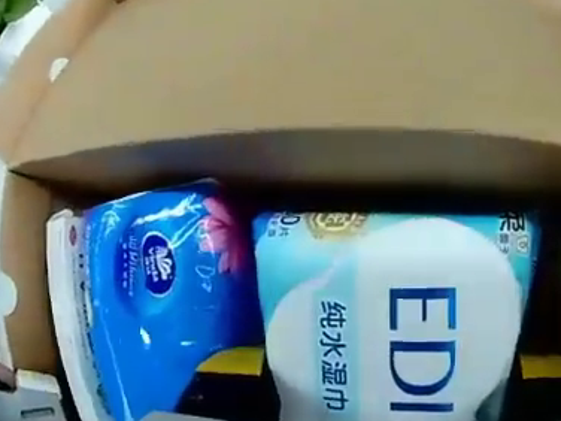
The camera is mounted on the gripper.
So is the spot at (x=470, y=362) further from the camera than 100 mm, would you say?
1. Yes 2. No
2. No
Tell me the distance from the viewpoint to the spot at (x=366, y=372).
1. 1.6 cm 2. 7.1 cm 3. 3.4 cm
2. 7.1 cm
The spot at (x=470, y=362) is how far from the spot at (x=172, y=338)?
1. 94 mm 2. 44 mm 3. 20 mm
1. 94 mm
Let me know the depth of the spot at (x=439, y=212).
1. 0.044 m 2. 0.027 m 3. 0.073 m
3. 0.073 m
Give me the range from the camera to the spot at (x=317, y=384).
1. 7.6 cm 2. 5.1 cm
1. 7.6 cm
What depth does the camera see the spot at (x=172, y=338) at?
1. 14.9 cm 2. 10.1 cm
2. 10.1 cm
